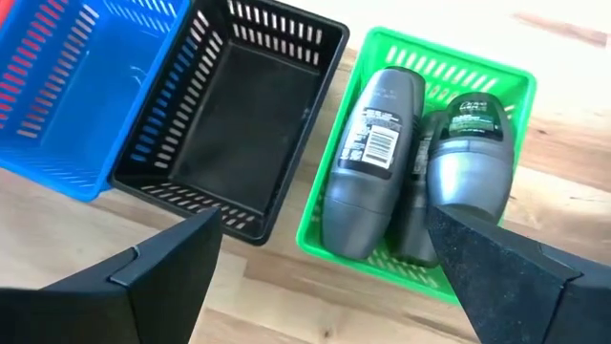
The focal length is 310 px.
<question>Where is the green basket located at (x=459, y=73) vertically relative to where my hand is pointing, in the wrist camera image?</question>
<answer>45 mm up</answer>
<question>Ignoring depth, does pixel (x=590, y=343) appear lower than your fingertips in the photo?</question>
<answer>Yes</answer>
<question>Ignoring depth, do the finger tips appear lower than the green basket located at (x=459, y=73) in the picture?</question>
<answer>Yes</answer>
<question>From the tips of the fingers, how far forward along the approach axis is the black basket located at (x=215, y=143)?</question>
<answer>150 mm</answer>
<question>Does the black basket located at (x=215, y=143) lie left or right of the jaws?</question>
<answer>Left</answer>
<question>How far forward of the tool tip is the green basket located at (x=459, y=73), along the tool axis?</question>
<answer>129 mm</answer>
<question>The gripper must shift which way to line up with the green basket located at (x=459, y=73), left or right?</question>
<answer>Right</answer>
